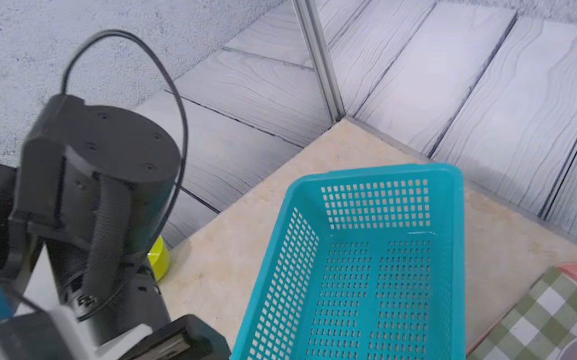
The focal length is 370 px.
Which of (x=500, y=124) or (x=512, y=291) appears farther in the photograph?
(x=500, y=124)

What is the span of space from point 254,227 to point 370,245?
24.2cm

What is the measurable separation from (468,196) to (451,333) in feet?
0.962

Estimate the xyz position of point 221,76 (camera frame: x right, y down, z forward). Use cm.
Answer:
(-12.1, -17.7, 78.5)

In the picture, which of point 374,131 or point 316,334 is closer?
point 316,334

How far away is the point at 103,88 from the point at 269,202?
0.330m

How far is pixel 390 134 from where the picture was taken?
776 millimetres

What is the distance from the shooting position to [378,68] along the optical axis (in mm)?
722

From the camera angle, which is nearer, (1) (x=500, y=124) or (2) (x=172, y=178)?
(2) (x=172, y=178)

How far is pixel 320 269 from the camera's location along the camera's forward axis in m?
0.579

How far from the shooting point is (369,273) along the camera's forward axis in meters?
0.544

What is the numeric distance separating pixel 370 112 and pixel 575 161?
0.423m

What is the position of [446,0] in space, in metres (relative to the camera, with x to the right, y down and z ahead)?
(0.222, -0.226, 0.540)

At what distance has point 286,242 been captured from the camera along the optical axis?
1.756ft

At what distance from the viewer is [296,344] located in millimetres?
501

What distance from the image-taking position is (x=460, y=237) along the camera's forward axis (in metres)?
0.414

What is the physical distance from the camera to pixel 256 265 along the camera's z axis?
65.2cm
